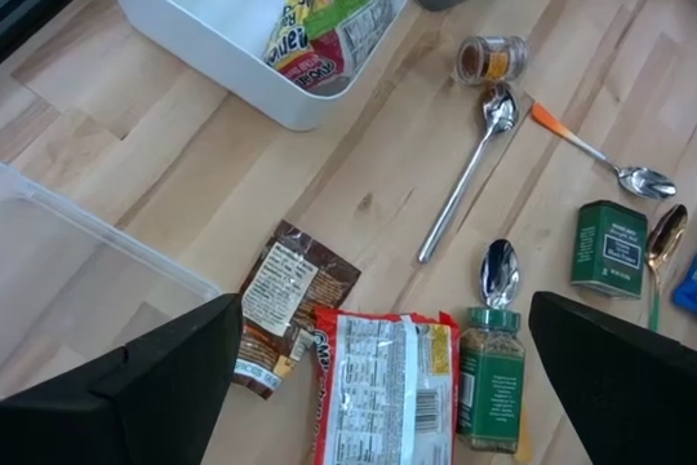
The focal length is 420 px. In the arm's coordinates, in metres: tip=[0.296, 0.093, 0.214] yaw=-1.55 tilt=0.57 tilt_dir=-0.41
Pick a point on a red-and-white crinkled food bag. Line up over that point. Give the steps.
Red-and-white crinkled food bag: at (387, 354)
Spot straight below the gripper: (291, 306)
Offset right in the picture ≈ 0.070 m
Offset up in the picture ≈ -0.035 m
Picture right, in the arm's axes = (cos(yaw), sin(yaw)) = (cos(-1.55), sin(-1.55)) = (0.021, -1.000)
Picture up, in the arm's axes = (-sin(yaw), cos(yaw)) = (1.000, 0.021)
Move = offset right × picture right + offset up × picture up = 0.070 × (0.021, -1.000) + (-0.035) × (1.000, 0.021) = (-0.034, -0.071) m
New position = tip + move = (0.296, 0.093) + (-0.034, -0.071) = (0.262, 0.022) m
Length of the move = √((-0.034)² + (-0.071)²) = 0.079 m
Already lined up (within 0.02 m)? 0.079 ≥ 0.02, so no
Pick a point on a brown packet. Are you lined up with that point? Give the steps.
Brown packet: at (301, 278)
Spot straight below the gripper: (291, 306)
Offset right in the picture ≈ 0.008 m
Offset up in the picture ≈ 0.021 m
Picture right, in the arm's axes = (cos(yaw), sin(yaw)) = (cos(-1.55), sin(-1.55)) = (0.021, -1.000)
Picture up, in the arm's axes = (-sin(yaw), cos(yaw)) = (1.000, 0.021)
Move = offset right × picture right + offset up × picture up = 0.008 × (0.021, -1.000) + 0.021 × (1.000, 0.021) = (0.021, -0.008) m
New position = tip + move = (0.296, 0.093) + (0.021, -0.008) = (0.317, 0.085) m
Length of the move = √(0.021² + (-0.008)²) = 0.022 m
Lined up (within 0.02 m)? 0.022 ≥ 0.02, so no
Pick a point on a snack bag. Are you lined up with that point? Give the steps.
Snack bag: at (327, 32)
Spot straight below the gripper: (291, 306)
Offset right in the picture ≈ 0.008 m
Offset up in the picture ≈ 0.165 m
Picture right, in the arm's axes = (cos(yaw), sin(yaw)) = (cos(-1.55), sin(-1.55)) = (0.021, -1.000)
Picture up, in the arm's axes = (-sin(yaw), cos(yaw)) = (1.000, 0.021)
Move = offset right × picture right + offset up × picture up = 0.008 × (0.021, -1.000) + 0.165 × (1.000, 0.021) = (0.165, -0.005) m
New position = tip + move = (0.296, 0.093) + (0.165, -0.005) = (0.461, 0.088) m
Length of the move = √(0.165² + (-0.005)²) = 0.165 m
Lined up (within 0.02 m)? 0.165 ≥ 0.02, so no
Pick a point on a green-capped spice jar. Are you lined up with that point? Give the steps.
Green-capped spice jar: at (491, 344)
Spot straight below the gripper: (291, 306)
Offset right in the picture ≈ 0.153 m
Offset up in the picture ≈ -0.030 m
Picture right, in the arm's axes = (cos(yaw), sin(yaw)) = (cos(-1.55), sin(-1.55)) = (0.021, -1.000)
Picture up, in the arm's axes = (-sin(yaw), cos(yaw)) = (1.000, 0.021)
Move = offset right × picture right + offset up × picture up = 0.153 × (0.021, -1.000) + (-0.030) × (1.000, 0.021) = (-0.027, -0.154) m
New position = tip + move = (0.296, 0.093) + (-0.027, -0.154) = (0.269, -0.061) m
Length of the move = √((-0.027)² + (-0.154)²) = 0.156 m
Lined up (within 0.02 m)? 0.156 ≥ 0.02, so no
